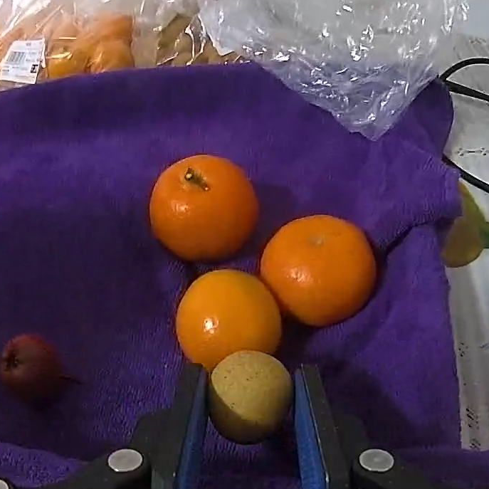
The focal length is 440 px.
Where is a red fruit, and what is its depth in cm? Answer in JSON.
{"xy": [29, 361], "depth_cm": 13.4}
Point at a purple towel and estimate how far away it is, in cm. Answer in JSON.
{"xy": [37, 181], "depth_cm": 22.2}
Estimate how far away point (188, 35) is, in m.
0.257
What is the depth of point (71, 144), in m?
0.239
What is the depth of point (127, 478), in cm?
7.0
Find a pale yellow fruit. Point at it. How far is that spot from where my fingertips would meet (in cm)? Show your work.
Where the fingertips would meet: at (253, 387), depth ≈ 12.9 cm
Pale yellow fruit: at (250, 384), depth ≈ 10.7 cm
Forward = object depth − fingertip depth = 10.7 − 12.9 = -2.2 cm
Right of the fingertips ≈ -0.1 cm
Down from the fingertips ≈ -0.7 cm
Straight-line distance = √(forward² + right² + down²) = √((-2.2)² + (-0.1)² + (-0.7)²) = 2.3 cm
